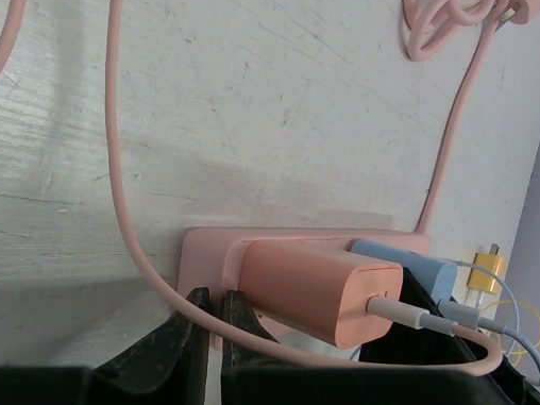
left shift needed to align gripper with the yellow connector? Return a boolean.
false
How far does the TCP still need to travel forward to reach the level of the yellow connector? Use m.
0.216 m
